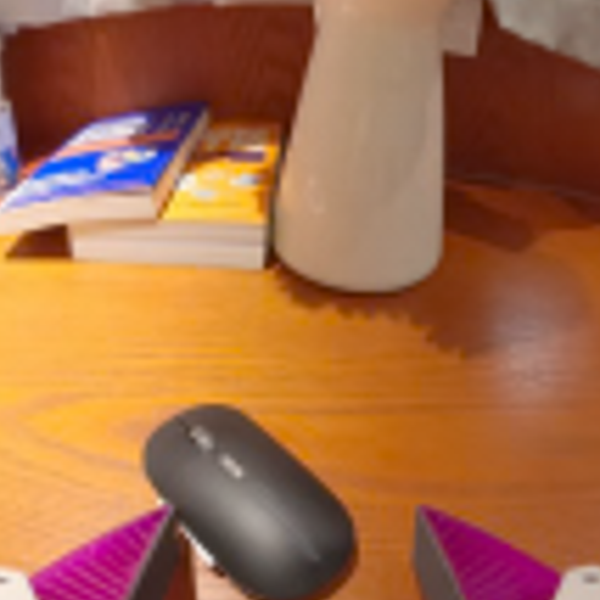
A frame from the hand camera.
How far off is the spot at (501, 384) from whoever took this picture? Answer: 276 millimetres.
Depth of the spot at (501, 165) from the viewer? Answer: 510 millimetres.
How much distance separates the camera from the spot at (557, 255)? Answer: 403 millimetres.
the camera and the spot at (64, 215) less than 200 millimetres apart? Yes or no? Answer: No.
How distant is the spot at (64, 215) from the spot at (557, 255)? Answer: 415 millimetres.
